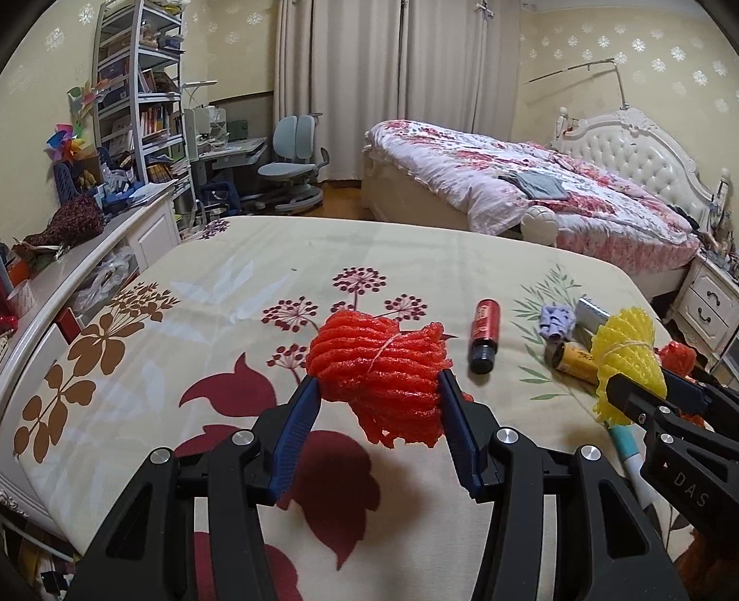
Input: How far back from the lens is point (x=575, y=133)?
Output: 1988 millimeters
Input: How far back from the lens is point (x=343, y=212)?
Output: 2239 millimeters
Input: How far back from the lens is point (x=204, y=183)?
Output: 1692 millimeters
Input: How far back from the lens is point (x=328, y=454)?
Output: 163 millimeters
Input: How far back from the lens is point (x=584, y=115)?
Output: 1850 millimeters
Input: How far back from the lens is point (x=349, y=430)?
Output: 177 millimeters
